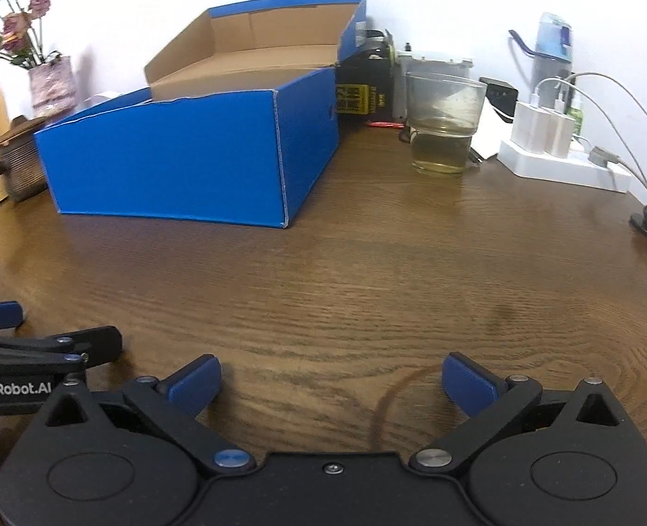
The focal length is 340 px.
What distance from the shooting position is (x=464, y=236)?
23.9 cm

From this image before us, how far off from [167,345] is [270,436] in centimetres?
7.6

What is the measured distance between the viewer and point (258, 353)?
0.16 m

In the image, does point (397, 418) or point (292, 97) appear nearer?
point (397, 418)

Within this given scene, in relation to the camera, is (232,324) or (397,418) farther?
(232,324)

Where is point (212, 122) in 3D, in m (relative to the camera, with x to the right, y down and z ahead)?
(-0.074, -0.094, 0.211)

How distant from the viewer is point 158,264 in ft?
0.73

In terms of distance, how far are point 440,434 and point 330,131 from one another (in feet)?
1.01

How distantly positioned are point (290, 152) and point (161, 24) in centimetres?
59.3

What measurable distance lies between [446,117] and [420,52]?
19.1 cm

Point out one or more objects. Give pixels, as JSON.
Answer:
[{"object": "clear glass tumbler", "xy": [444, 123]}]

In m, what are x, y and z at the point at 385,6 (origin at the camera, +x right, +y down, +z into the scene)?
(0.095, -0.423, 0.449)

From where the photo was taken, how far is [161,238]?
0.25 m

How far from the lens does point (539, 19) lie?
1.234 ft

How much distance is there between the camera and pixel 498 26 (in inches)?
16.28

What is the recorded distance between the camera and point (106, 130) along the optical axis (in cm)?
23.0

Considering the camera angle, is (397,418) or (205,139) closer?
(397,418)

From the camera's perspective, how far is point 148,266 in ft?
0.72
